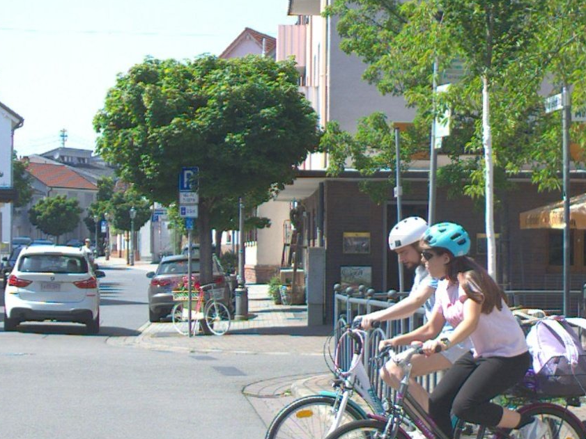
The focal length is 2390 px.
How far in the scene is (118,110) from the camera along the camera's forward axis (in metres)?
43.4

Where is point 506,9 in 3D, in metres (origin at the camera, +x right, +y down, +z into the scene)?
(1.80, -1.77, 20.29)

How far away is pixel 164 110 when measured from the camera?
140ft

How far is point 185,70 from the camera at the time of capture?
43360 millimetres

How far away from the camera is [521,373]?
37.1 feet

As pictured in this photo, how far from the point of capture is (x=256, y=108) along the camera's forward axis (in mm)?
42091

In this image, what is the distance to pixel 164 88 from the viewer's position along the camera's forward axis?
42475mm

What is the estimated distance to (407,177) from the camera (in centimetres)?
4057

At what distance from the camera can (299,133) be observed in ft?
137

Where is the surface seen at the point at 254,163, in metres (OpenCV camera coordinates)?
(-0.70, -1.02, 43.46)

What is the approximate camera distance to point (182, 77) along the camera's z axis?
43.1 meters

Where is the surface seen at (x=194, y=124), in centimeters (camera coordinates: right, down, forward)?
(-173, -164, 4170)
